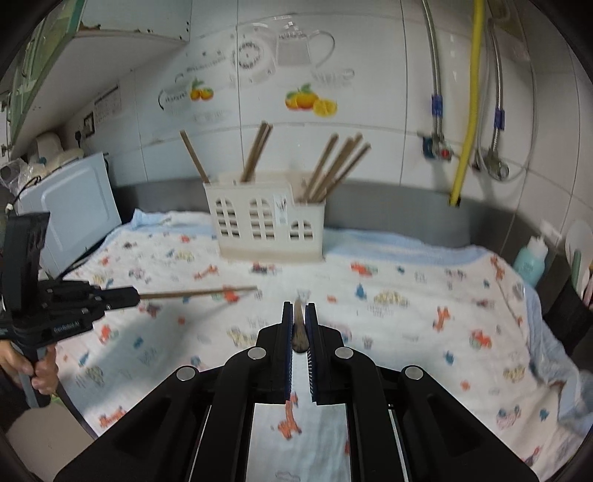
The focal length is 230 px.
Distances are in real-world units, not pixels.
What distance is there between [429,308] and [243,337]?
0.862 ft

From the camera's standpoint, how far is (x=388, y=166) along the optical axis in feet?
1.30

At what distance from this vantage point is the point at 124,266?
15.40 inches

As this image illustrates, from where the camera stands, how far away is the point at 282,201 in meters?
0.33

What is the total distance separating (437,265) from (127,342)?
0.53m

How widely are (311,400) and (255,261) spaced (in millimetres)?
257

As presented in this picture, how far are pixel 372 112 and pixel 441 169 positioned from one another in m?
0.18

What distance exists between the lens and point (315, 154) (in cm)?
42.1

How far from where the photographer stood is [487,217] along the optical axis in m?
0.36

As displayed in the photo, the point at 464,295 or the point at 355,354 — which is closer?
the point at 355,354

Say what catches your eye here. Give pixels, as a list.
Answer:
- white appliance (74, 211)

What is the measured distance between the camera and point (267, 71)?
0.34 meters

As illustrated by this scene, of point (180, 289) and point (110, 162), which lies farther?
point (110, 162)

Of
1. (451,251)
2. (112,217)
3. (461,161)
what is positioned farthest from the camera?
(112,217)

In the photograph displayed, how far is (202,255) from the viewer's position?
41.9cm

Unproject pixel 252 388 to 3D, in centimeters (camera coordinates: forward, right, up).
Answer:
(6.5, -1.4, -4.5)

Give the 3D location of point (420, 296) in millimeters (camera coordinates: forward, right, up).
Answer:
(309, 192, -67)

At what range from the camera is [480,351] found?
210 mm
